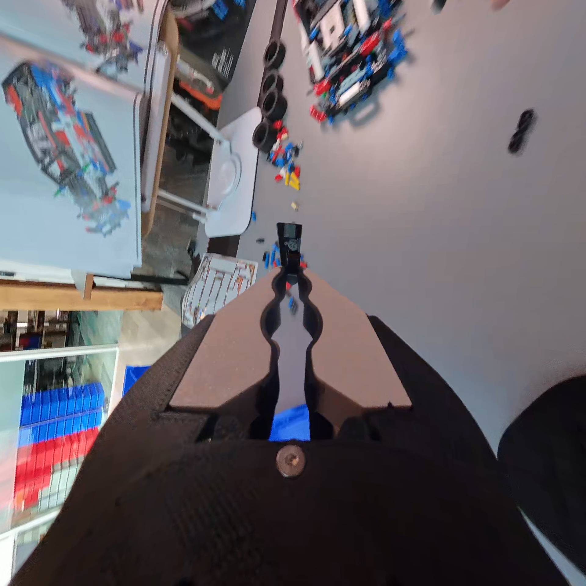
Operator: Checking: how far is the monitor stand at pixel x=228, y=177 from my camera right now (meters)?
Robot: 0.48 m
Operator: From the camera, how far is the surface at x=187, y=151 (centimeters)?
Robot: 185 cm
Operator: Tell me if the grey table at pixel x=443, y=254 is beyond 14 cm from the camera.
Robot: yes
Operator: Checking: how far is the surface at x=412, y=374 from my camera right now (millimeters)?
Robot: 73 mm
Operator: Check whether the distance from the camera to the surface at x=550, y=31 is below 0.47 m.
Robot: yes
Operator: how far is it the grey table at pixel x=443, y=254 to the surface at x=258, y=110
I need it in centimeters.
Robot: 41 cm
